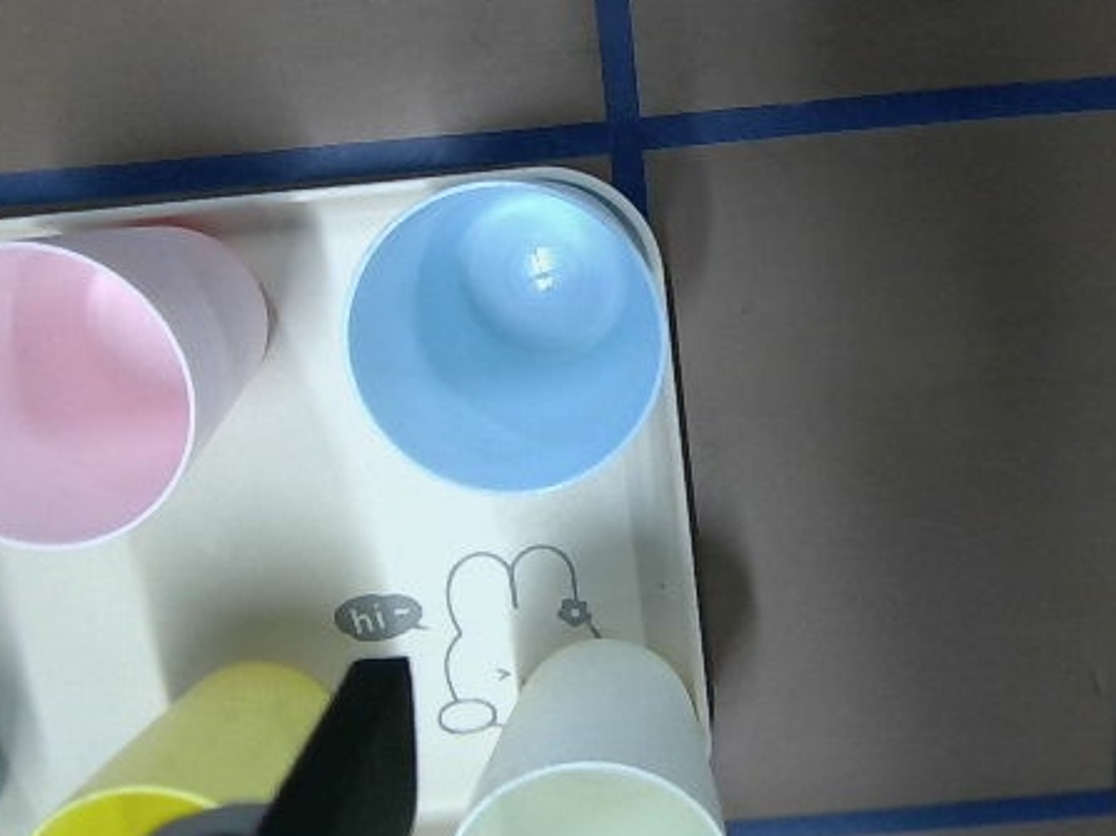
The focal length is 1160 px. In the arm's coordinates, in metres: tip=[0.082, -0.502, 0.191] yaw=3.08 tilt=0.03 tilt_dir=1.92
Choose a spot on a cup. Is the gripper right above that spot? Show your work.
Cup: pixel (63, 373)
Going straight down, the gripper lands at: (723, 357)
Gap right in the image: about -0.191 m
Gap up in the image: about 0.007 m
Image right, in the arm's axes = (cos(yaw), sin(yaw)) = (cos(3.08), sin(3.08)) = (-0.998, 0.062)
Image up, in the arm's axes = (-sin(yaw), cos(yaw)) = (-0.062, -0.998)
Move = gap right * image right + gap up * image up = -0.191 * (-0.998, 0.062) + 0.007 * (-0.062, -0.998) = (0.190, -0.019) m
Target = tip + move = (0.082, -0.502) + (0.190, -0.019) = (0.272, -0.521) m
Distance to move = sqrt(0.190^2 + (-0.019)^2) = 0.191 m
Lined up (within 0.02 m)? 0.191 >= 0.02, so no
